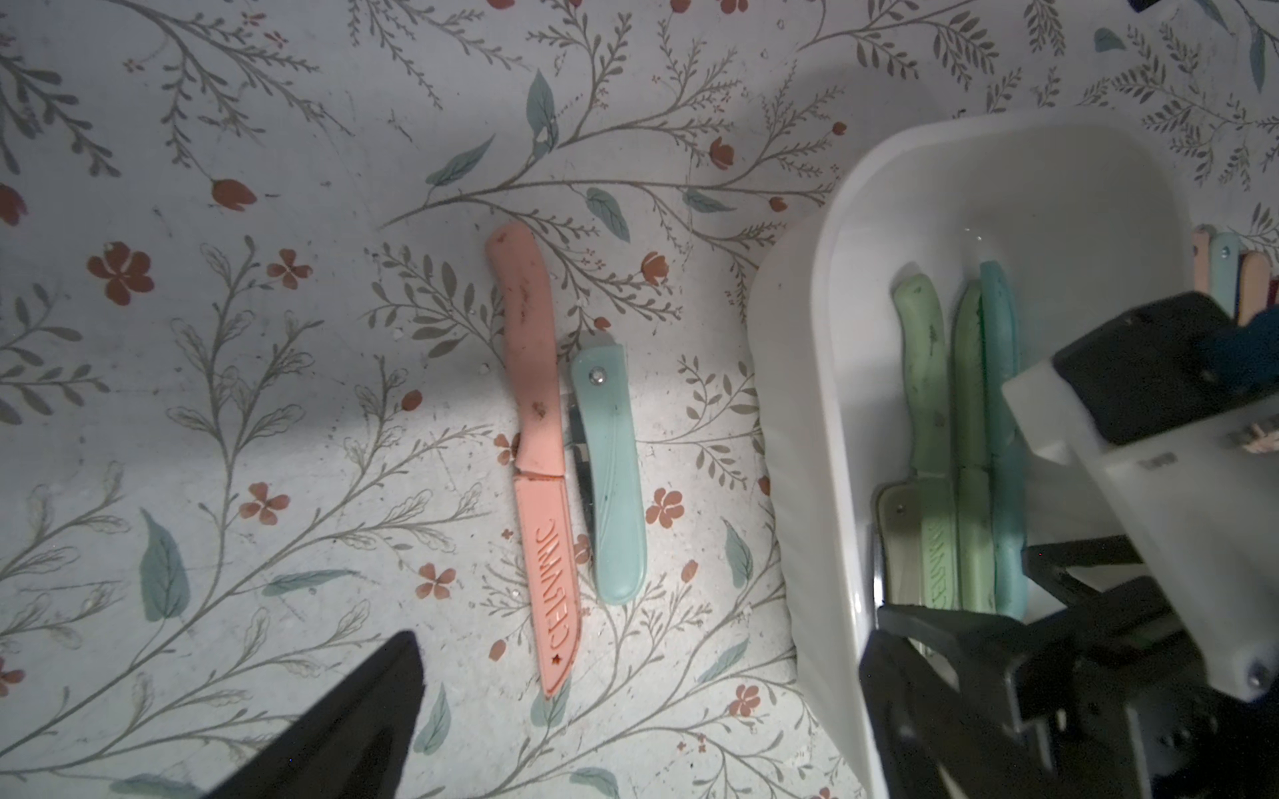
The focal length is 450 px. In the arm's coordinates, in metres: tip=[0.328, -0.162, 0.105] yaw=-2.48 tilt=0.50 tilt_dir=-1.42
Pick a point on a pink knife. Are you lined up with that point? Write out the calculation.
Pink knife: at (533, 429)
Spot straight below the gripper: (582, 526)
Offset right in the picture ≈ -0.019 m
Offset up in the picture ≈ 0.038 m
Picture right, in the arm's axes = (cos(yaw), sin(yaw)) = (cos(-2.48), sin(-2.48)) = (-0.789, -0.614)
Picture up, in the arm's axes = (-sin(yaw), cos(yaw)) = (0.614, -0.789)
Move = offset right × picture right + offset up × picture up = -0.019 × (-0.789, -0.614) + 0.038 × (0.614, -0.789) = (0.038, -0.018) m
Goal = tip + move = (0.328, -0.162) + (0.038, -0.018) = (0.366, -0.180) m
Distance to move = √(0.038² + (-0.018)²) = 0.042 m
Lined up (within 0.02 m)? 0.042 ≥ 0.02, so no
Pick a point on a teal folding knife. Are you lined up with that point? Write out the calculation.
Teal folding knife: at (612, 485)
Spot straight below the gripper: (582, 526)
Offset right in the picture ≈ 0.011 m
Offset up in the picture ≈ 0.016 m
Picture right, in the arm's axes = (cos(yaw), sin(yaw)) = (cos(-2.48), sin(-2.48)) = (-0.789, -0.614)
Picture up, in the arm's axes = (-sin(yaw), cos(yaw)) = (0.614, -0.789)
Move = offset right × picture right + offset up × picture up = 0.011 × (-0.789, -0.614) + 0.016 × (0.614, -0.789) = (0.001, -0.019) m
Goal = tip + move = (0.328, -0.162) + (0.001, -0.019) = (0.329, -0.181) m
Distance to move = √(0.001² + (-0.019)²) = 0.019 m
Lined up (within 0.02 m)? 0.019 < 0.02, so yes
